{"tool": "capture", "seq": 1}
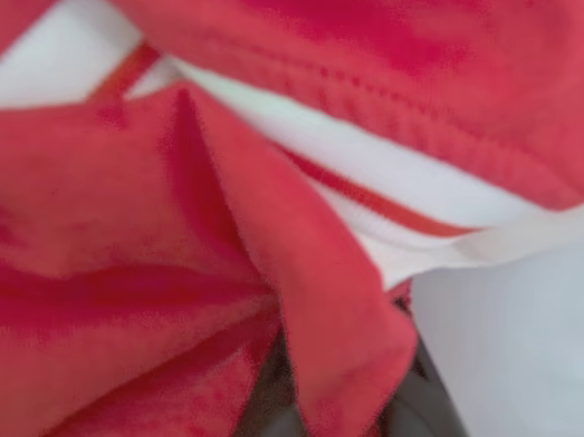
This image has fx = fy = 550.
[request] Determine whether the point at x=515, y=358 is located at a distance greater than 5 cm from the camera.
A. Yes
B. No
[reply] A. Yes
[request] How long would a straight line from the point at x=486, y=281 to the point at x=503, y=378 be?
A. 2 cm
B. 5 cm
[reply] A. 2 cm
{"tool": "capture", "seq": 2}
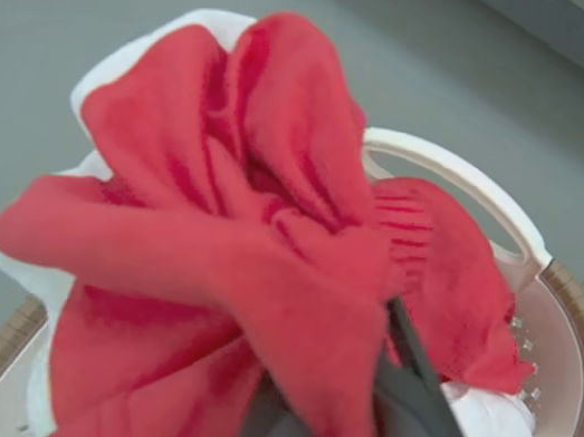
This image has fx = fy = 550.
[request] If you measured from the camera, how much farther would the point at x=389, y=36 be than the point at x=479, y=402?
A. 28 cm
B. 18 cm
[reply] A. 28 cm
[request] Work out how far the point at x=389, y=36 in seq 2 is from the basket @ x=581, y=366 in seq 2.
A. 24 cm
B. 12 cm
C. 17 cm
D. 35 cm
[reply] D. 35 cm
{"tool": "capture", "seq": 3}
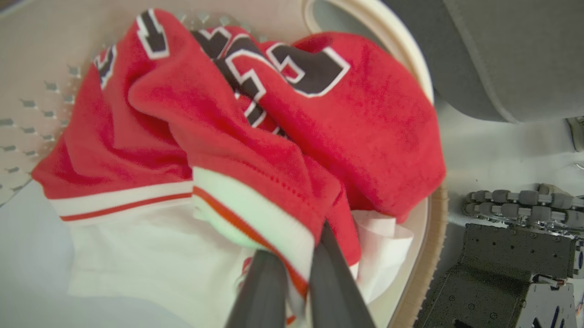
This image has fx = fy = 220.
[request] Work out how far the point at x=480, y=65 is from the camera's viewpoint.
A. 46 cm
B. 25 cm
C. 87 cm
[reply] B. 25 cm
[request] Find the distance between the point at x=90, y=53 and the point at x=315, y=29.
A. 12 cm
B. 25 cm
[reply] A. 12 cm
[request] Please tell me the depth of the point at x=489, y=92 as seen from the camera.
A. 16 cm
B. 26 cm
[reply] B. 26 cm
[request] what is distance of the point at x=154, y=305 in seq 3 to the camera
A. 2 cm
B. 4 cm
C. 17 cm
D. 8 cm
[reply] C. 17 cm
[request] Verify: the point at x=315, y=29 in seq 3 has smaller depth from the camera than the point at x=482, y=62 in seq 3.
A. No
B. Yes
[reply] B. Yes
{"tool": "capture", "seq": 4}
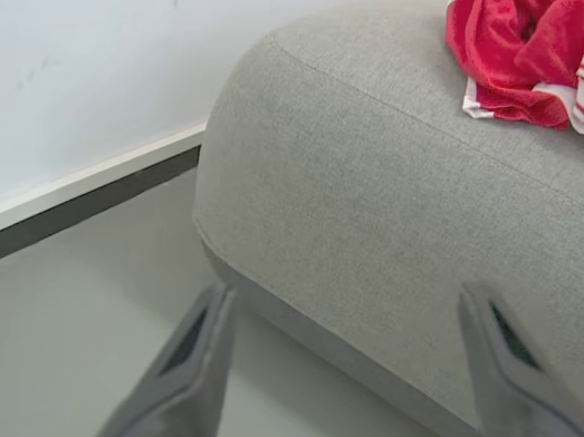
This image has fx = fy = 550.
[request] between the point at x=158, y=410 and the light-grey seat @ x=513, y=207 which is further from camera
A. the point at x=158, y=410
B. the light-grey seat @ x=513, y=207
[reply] B. the light-grey seat @ x=513, y=207
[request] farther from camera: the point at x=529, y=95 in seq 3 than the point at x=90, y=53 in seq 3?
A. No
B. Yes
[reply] B. Yes
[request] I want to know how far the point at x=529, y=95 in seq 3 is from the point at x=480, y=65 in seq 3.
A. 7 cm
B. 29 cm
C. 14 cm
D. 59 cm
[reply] A. 7 cm
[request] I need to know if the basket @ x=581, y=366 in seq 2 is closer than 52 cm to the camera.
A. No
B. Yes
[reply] B. Yes
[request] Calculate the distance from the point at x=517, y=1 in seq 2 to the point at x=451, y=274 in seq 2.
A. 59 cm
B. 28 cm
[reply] B. 28 cm
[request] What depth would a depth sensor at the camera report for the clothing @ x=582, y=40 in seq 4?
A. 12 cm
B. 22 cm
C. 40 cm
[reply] C. 40 cm
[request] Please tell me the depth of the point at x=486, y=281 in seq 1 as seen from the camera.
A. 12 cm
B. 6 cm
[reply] A. 12 cm
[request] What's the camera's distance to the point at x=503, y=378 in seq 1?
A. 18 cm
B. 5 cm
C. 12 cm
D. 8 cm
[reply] C. 12 cm
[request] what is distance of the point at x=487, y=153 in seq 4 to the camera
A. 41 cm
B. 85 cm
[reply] A. 41 cm
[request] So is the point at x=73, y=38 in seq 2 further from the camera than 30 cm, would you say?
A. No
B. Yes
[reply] B. Yes
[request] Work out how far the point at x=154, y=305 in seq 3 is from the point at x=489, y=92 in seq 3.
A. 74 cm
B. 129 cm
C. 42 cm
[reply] C. 42 cm
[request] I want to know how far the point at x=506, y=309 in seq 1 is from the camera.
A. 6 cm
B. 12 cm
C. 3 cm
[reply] B. 12 cm
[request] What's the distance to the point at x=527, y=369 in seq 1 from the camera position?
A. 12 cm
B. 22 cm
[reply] A. 12 cm
